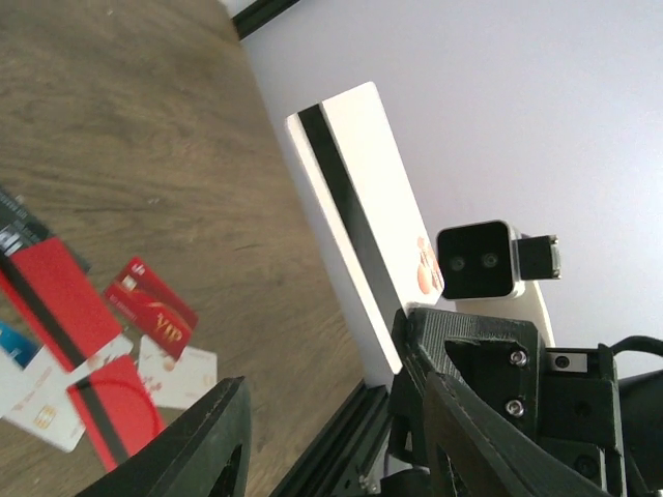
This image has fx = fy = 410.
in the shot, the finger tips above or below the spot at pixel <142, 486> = above
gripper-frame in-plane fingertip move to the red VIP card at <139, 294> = left 16.8 centimetres, then down 10.6 centimetres
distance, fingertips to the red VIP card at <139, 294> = 29.9 centimetres
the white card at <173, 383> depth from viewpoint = 34.1 centimetres
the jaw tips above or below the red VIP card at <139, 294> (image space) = below
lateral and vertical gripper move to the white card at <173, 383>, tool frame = left 13.8 centimetres, then down 17.3 centimetres
